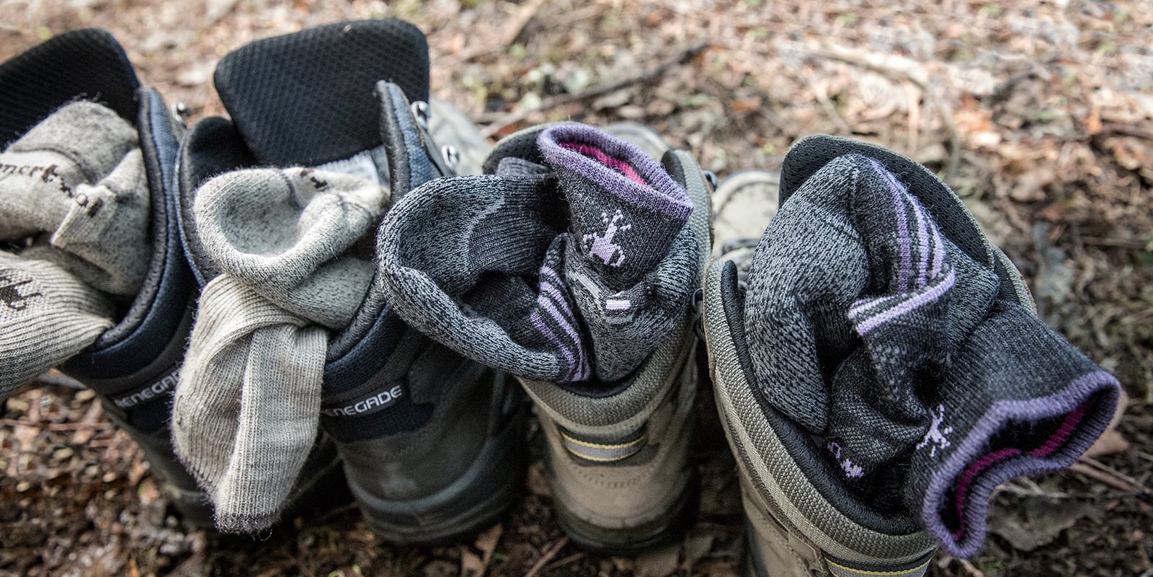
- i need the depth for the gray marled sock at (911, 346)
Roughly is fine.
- 37 centimeters
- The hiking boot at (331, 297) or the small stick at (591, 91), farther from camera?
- the small stick
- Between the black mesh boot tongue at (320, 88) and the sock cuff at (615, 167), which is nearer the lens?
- the sock cuff
